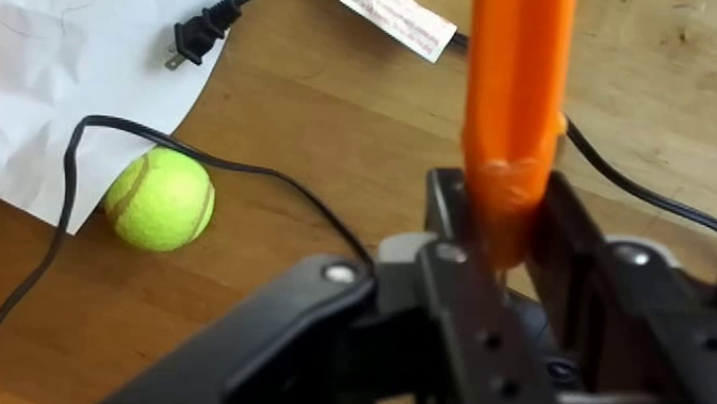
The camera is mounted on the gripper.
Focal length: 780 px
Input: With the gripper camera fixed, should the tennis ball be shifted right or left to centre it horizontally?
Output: right
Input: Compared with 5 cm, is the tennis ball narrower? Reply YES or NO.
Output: NO
